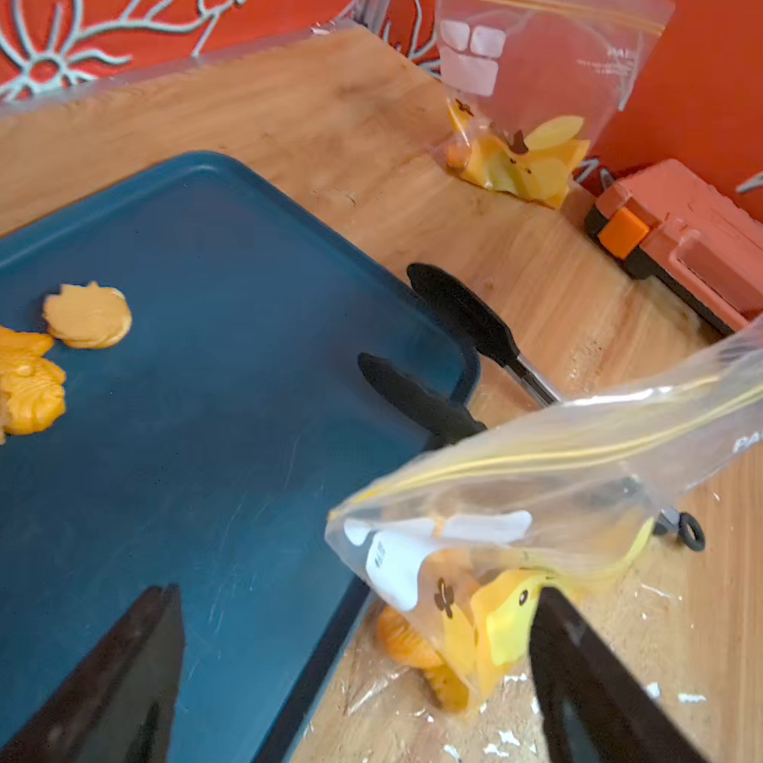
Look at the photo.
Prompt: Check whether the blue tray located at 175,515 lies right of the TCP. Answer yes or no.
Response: no

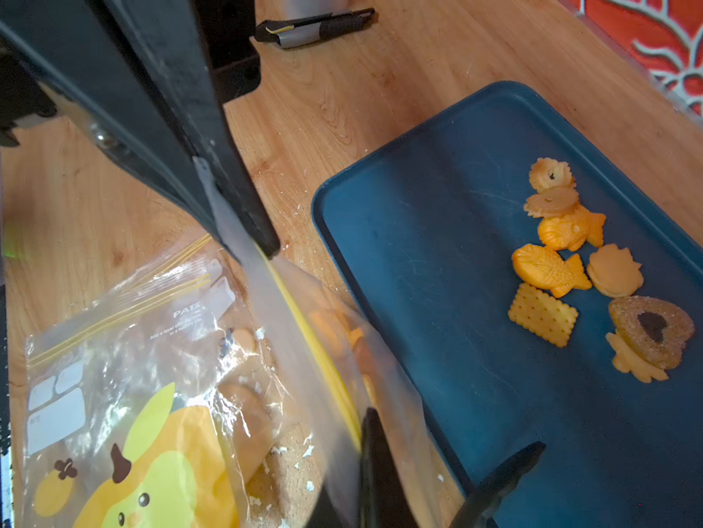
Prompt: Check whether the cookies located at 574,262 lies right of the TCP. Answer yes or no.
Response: yes

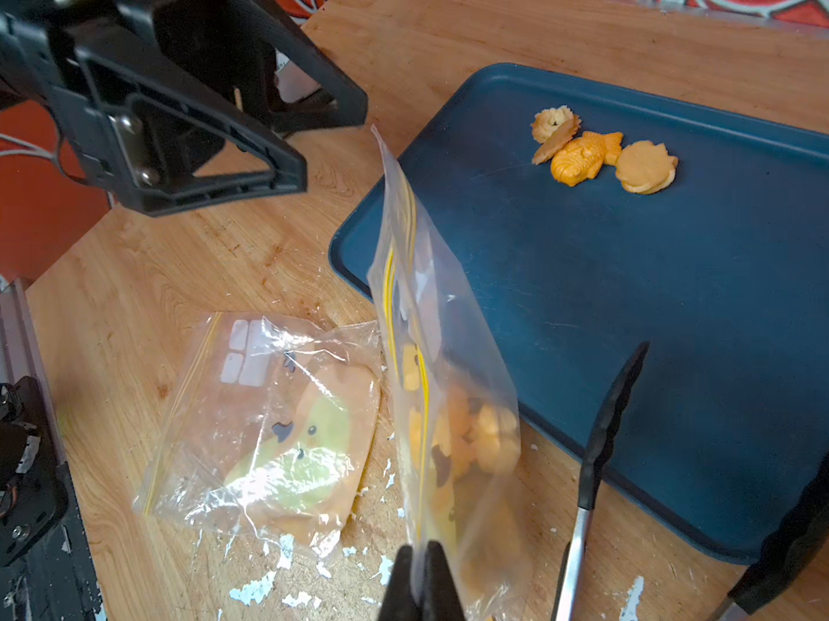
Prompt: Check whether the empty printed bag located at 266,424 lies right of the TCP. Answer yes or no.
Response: no

